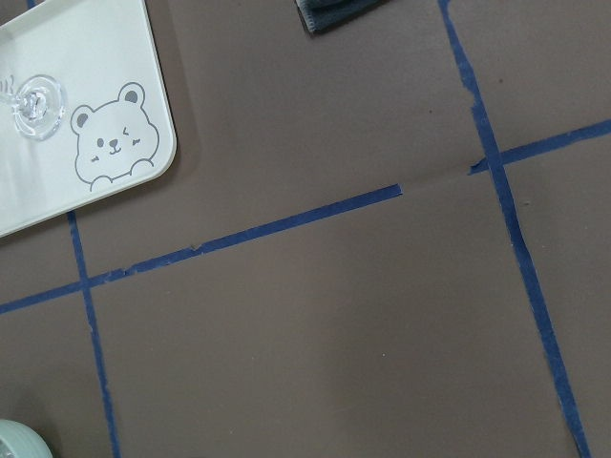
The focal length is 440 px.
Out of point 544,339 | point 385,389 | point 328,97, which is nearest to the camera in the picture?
point 544,339

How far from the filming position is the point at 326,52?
37.9cm

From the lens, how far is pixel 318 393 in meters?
0.368

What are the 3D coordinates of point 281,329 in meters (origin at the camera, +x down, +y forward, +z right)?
(0.088, 0.381, -0.022)

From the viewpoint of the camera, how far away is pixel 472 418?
1.086 ft

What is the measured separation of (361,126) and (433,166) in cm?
6.8

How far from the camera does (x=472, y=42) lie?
34.3cm

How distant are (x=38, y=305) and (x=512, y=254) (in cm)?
46.0

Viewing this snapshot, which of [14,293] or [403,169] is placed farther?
[14,293]

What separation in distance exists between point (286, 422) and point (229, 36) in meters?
0.349

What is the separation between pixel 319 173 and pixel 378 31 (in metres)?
0.126

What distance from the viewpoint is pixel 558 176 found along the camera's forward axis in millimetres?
320

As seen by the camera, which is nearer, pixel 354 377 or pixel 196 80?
pixel 354 377

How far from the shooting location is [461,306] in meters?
0.337

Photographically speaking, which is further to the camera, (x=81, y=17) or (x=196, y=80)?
(x=81, y=17)

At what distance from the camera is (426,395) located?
1.122 ft

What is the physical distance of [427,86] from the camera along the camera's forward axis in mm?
352

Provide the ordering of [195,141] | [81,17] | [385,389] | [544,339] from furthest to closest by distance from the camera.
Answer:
1. [81,17]
2. [195,141]
3. [385,389]
4. [544,339]

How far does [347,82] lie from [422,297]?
188mm

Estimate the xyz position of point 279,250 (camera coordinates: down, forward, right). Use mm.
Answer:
(20, 384, -24)

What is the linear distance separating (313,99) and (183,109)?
5.08 inches

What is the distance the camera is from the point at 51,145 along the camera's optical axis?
1.531 ft

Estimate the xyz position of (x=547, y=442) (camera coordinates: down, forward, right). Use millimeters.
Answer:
(154, 315, 172)
